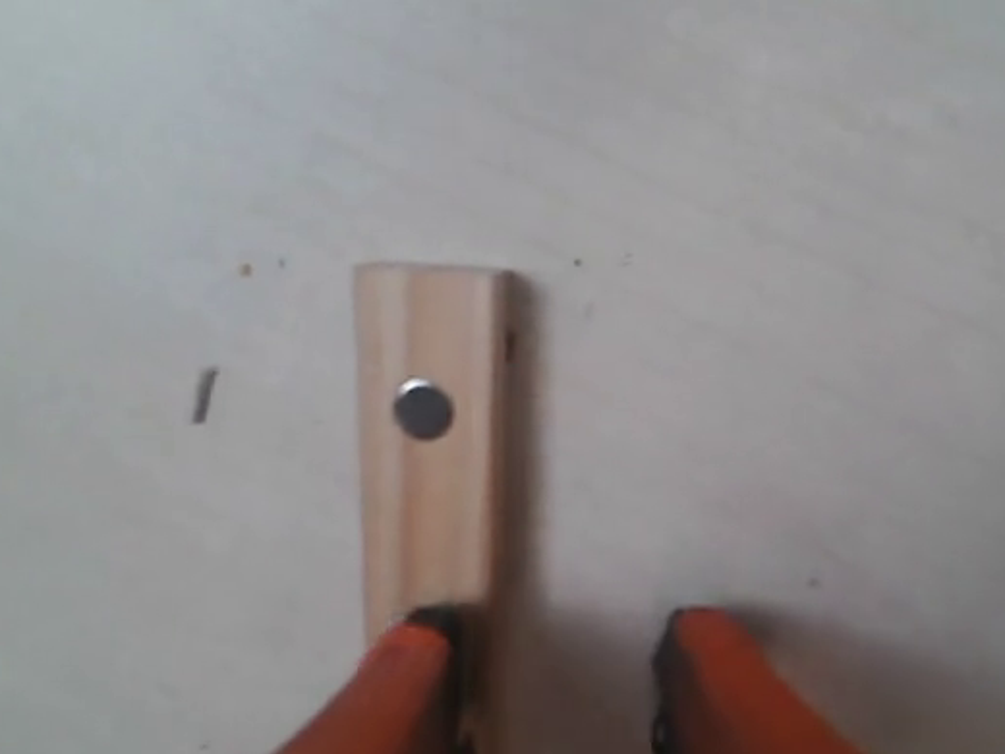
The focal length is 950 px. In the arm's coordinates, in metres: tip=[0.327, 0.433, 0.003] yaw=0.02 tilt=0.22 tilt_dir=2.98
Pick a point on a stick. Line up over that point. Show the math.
Stick: at (430, 445)
Spot straight below the gripper: (567, 677)
Error right in the image ≈ -0.015 m
Error up in the image ≈ 0.031 m
Image right, in the arm's axes = (cos(yaw), sin(yaw)) = (cos(0.02), sin(0.02)) = (1.000, 0.020)
Image up, in the arm's axes = (-sin(yaw), cos(yaw)) = (-0.020, 1.000)
Move = error right × image right + error up × image up = -0.015 × (1.000, 0.020) + 0.031 × (-0.020, 1.000) = (-0.016, 0.031) m
Goal = tip + move = (0.327, 0.433) + (-0.016, 0.031) = (0.311, 0.464) m
Distance to move = √((-0.016)² + 0.031²) = 0.035 m
Already lined up (within 0.02 m)? 0.035 ≥ 0.02, so no
